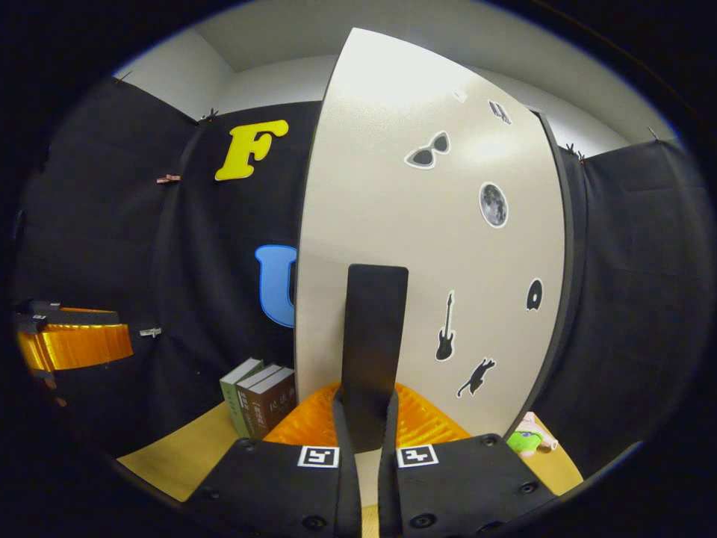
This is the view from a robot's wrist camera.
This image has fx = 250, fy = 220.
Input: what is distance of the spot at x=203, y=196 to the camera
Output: 28.1 in
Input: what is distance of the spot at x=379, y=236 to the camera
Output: 5.5 in
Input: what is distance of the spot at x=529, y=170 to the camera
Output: 6.9 in
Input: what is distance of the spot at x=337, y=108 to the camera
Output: 5.1 in
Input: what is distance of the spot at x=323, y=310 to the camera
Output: 5.2 in
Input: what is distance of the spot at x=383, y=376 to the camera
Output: 4.2 in
